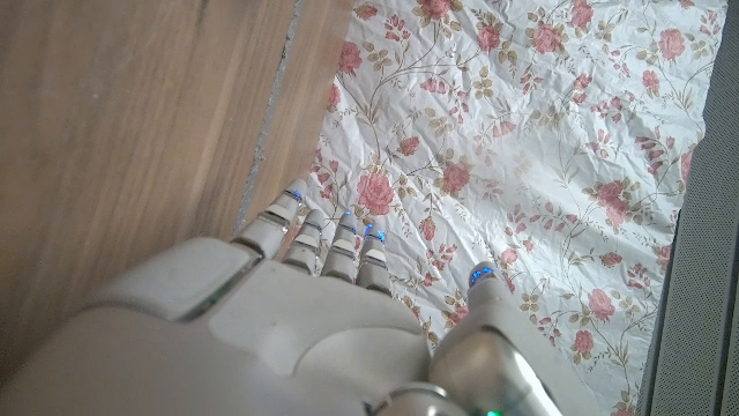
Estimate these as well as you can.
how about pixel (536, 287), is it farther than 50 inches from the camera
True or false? false
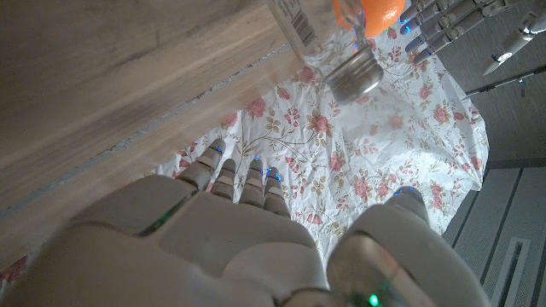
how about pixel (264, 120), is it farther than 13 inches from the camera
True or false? true
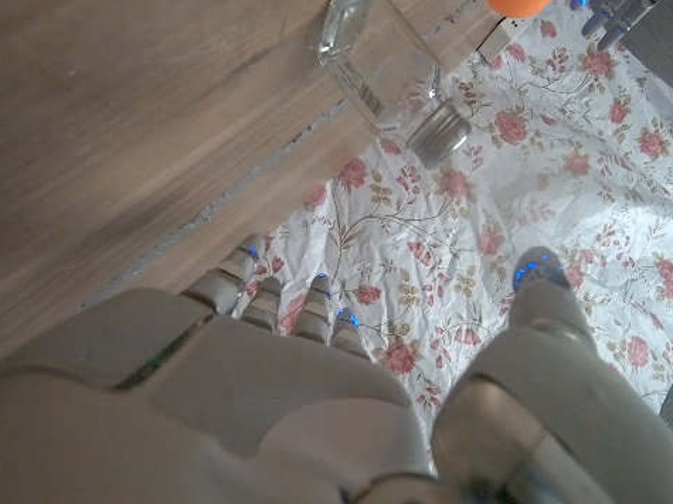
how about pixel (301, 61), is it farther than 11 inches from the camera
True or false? false
